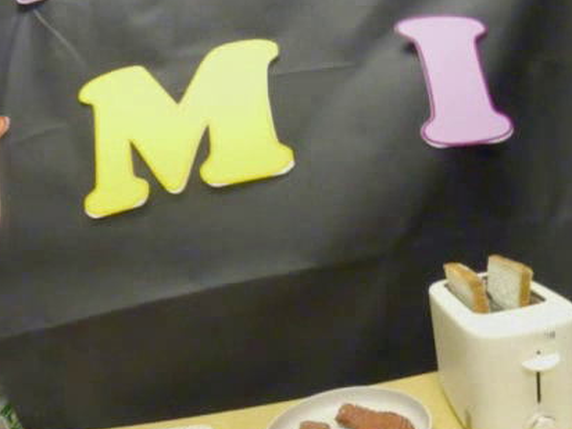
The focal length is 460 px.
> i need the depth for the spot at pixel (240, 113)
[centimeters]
76.4
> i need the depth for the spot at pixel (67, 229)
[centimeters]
73.9
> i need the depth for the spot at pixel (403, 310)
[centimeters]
71.4
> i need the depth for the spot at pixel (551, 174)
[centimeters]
72.9
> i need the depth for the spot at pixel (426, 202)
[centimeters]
72.9
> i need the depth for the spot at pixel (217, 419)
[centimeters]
59.2
